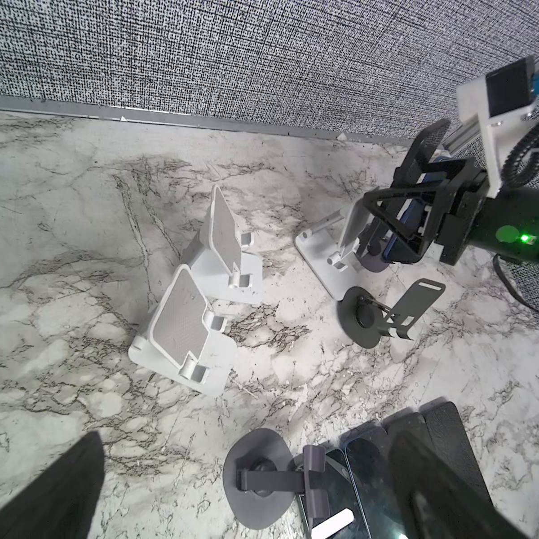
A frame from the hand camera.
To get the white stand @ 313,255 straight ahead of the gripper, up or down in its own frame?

down

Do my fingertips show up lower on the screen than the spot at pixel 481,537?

no

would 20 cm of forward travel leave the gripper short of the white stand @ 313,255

yes

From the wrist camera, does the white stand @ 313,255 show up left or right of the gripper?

right

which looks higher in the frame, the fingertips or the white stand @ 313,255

the white stand @ 313,255

